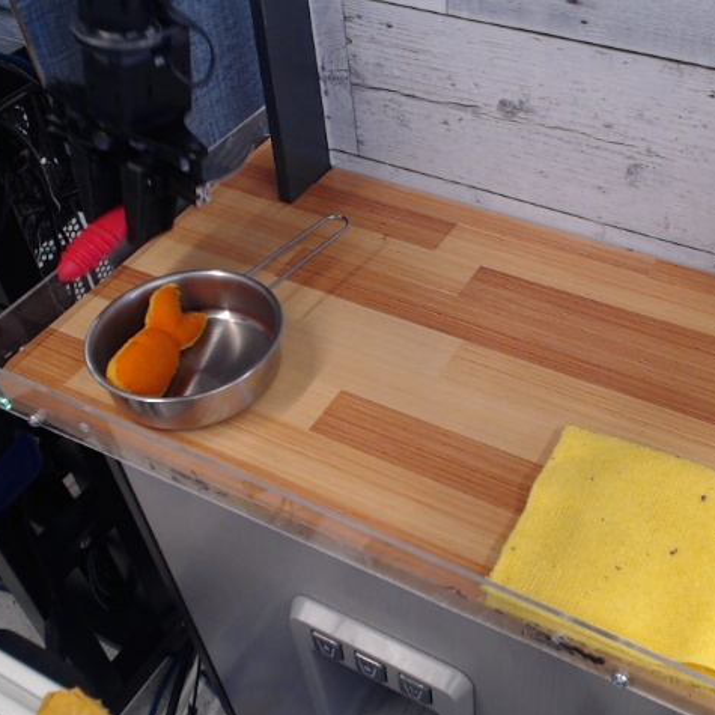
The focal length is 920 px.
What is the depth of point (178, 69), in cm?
46.0
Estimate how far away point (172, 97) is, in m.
0.465
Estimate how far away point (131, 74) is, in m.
0.434
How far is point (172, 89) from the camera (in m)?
0.463
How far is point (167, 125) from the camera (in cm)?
46.2
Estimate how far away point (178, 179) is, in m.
0.459
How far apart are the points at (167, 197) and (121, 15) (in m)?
0.101
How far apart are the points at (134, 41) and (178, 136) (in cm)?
4.9
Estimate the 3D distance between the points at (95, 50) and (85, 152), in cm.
6.4
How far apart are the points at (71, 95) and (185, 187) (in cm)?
8.0
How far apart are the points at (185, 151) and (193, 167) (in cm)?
0.9
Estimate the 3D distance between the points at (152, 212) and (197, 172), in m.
0.048
